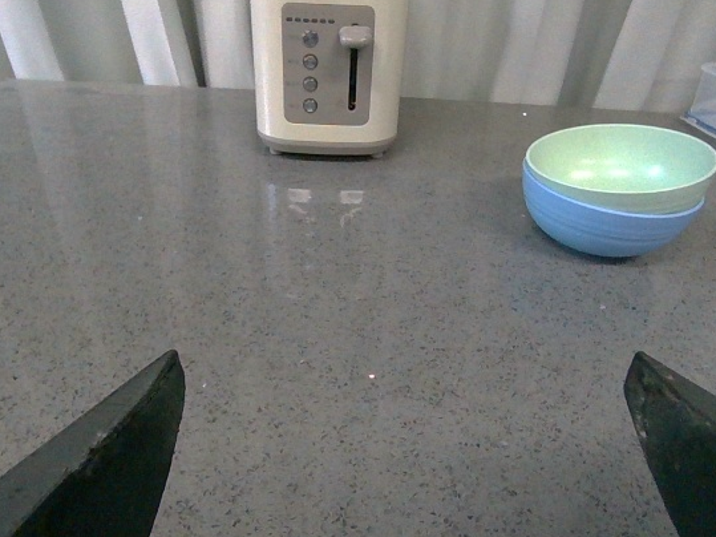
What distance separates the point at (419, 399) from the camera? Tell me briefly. About 29.2 centimetres.
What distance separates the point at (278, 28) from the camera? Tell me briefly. About 48.7 centimetres.
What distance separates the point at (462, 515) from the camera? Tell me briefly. About 23.2 centimetres.
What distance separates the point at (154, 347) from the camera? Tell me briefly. About 31.9 centimetres.
